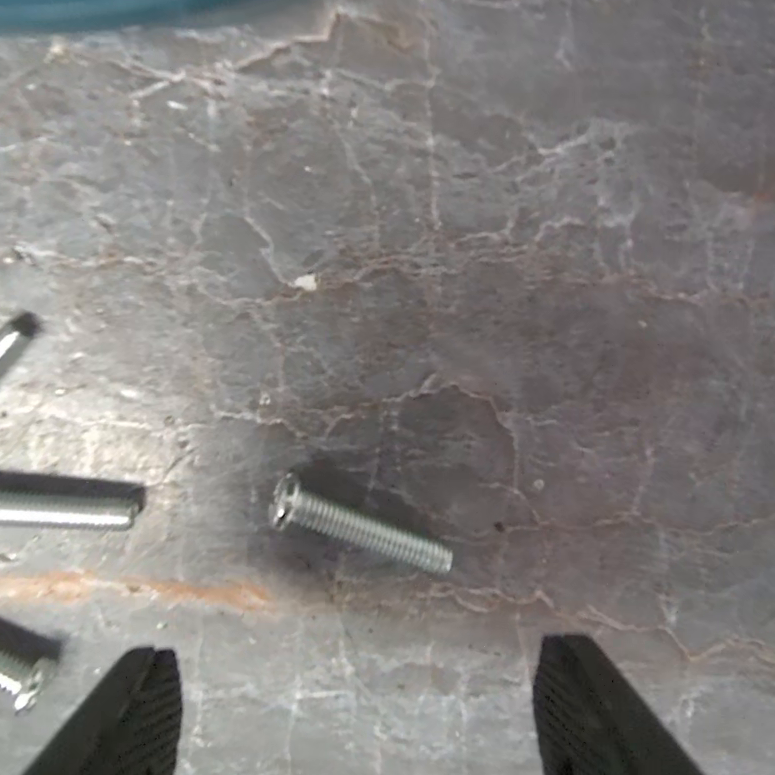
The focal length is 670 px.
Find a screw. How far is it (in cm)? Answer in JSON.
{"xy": [309, 512], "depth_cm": 12.3}
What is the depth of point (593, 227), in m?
0.12
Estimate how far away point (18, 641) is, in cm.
12.7
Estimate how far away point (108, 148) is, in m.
0.11
